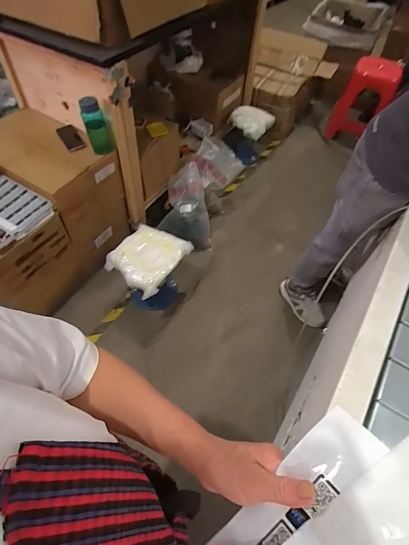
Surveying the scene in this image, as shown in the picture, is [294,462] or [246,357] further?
[246,357]

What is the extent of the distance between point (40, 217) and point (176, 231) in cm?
67.7

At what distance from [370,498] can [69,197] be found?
48.82 inches

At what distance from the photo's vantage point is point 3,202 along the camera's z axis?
4.005 ft

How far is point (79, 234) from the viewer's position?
1464 mm

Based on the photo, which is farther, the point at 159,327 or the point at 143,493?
the point at 159,327

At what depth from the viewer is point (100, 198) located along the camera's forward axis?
149.1cm

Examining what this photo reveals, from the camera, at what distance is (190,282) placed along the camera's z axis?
1649 millimetres

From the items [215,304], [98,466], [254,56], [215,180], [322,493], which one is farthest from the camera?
[254,56]

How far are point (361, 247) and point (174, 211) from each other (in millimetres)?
960

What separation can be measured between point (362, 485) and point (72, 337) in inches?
11.95

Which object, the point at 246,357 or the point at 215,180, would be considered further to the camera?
the point at 215,180

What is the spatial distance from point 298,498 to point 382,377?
464 mm

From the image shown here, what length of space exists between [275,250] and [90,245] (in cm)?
99.5

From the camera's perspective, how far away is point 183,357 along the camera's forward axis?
151.8 centimetres

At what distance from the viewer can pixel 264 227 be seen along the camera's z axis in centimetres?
197.2

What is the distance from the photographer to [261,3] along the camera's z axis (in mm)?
2005

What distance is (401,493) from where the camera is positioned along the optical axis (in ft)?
0.787

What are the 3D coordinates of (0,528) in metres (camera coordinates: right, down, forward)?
(-0.111, 0.139, 0.172)

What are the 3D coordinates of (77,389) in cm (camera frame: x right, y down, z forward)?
(-13.4, 12.3, 33.5)

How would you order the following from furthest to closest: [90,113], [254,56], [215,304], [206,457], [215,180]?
[254,56] > [215,180] > [215,304] > [90,113] > [206,457]

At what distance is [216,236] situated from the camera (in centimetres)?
186.8

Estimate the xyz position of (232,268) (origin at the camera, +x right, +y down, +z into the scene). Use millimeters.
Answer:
(150, -20, 1726)
